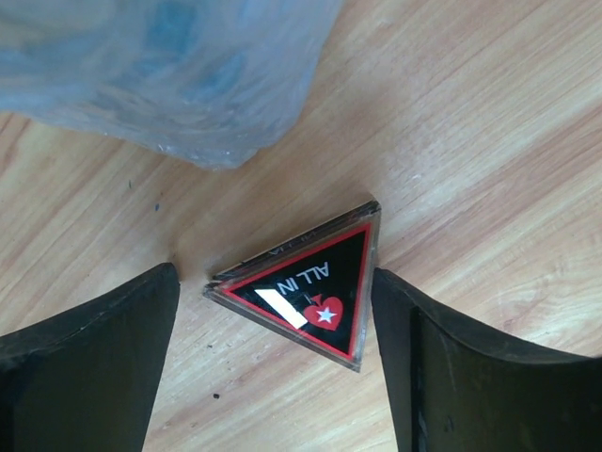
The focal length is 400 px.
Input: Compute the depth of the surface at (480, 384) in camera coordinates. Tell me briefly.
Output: About 6.5 centimetres from the camera.
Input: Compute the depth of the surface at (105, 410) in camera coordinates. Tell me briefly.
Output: About 9.3 centimetres from the camera.
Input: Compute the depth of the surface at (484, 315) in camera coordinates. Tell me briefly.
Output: About 16.4 centimetres from the camera.
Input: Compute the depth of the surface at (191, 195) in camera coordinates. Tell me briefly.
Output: About 13.9 centimetres from the camera.
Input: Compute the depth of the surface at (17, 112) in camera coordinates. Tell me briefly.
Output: About 12.5 centimetres from the camera.
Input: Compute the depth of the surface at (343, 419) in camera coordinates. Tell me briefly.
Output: About 18.3 centimetres from the camera.
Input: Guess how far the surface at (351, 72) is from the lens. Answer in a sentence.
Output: I'd say 12.6 centimetres.
